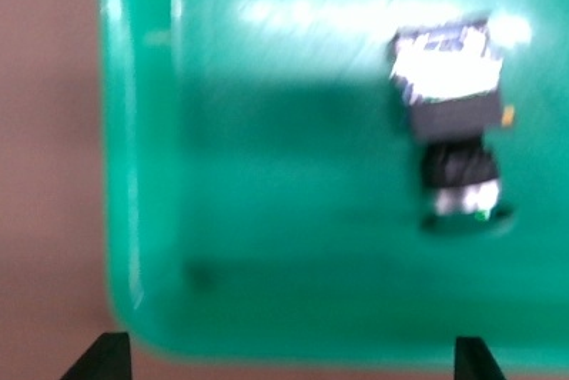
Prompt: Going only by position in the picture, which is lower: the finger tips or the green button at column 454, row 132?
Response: the finger tips

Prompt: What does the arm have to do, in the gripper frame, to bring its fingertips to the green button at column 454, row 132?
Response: 5.4 centimetres right, 6.2 centimetres up, 4.1 centimetres forward

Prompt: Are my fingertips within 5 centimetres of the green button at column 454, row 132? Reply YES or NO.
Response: NO

